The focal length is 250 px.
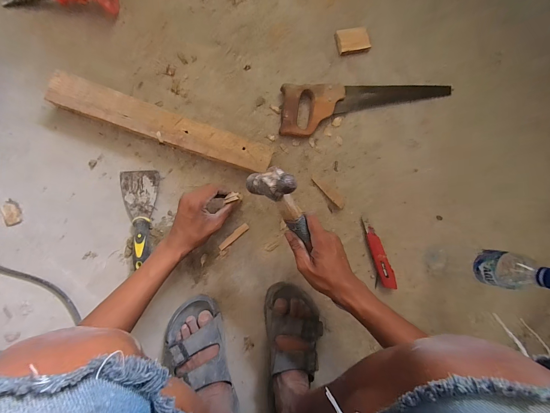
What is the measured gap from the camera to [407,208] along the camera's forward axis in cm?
58.5

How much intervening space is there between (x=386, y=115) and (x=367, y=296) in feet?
1.392

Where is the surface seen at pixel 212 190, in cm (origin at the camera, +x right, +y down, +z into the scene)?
(-10.5, -2.7, 41.4)

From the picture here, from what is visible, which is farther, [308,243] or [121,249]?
[121,249]

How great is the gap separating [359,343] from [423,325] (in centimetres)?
15.1

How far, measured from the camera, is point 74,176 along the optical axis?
1.536 feet

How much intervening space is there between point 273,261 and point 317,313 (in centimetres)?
14.1

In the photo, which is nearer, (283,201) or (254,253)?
(283,201)

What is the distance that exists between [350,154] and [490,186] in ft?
1.206

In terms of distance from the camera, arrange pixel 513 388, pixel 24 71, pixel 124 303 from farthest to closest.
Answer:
pixel 24 71 → pixel 124 303 → pixel 513 388

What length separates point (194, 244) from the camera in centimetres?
41.6

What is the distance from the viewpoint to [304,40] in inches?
21.69

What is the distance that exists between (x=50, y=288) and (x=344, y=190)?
60.9 centimetres

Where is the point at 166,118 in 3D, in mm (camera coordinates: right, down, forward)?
(-203, -165, 465)

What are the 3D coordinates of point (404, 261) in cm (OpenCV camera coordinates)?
(30.3, 12.8, 57.8)

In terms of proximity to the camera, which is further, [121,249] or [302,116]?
[302,116]

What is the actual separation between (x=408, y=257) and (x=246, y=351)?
42.1cm

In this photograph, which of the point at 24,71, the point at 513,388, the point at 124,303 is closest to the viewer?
the point at 513,388

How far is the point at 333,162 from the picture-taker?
1.822 ft

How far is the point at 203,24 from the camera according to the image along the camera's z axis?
0.514 meters

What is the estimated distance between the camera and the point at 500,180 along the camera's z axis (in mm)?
616

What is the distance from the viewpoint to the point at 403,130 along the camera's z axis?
22.92 inches

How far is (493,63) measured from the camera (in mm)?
605
